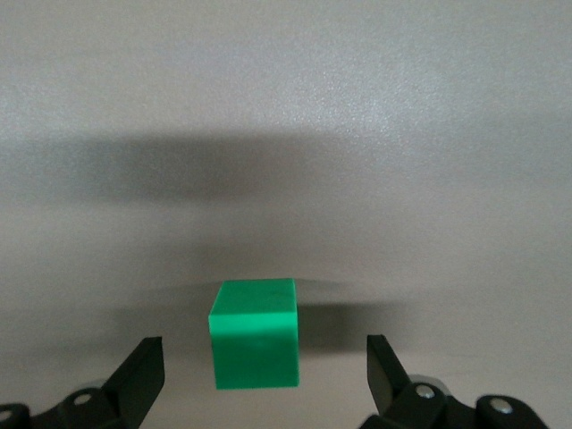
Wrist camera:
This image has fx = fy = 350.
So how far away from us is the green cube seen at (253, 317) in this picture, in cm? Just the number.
13.1
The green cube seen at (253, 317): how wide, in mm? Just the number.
33
